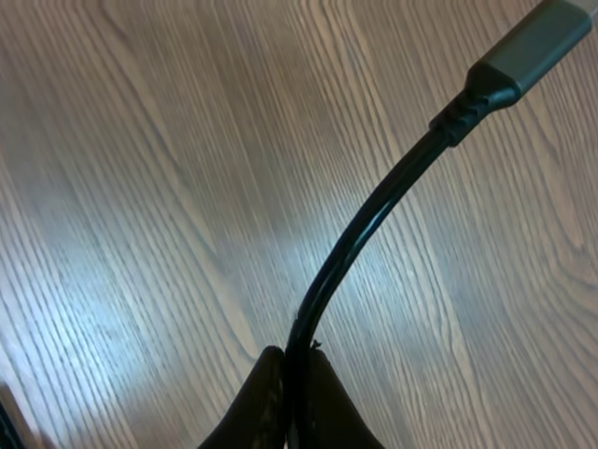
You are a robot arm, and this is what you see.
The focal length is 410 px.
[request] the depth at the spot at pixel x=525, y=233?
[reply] Approximately 33.2 cm
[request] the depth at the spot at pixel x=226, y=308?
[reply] Approximately 32.3 cm
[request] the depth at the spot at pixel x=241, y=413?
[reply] Approximately 6.3 cm
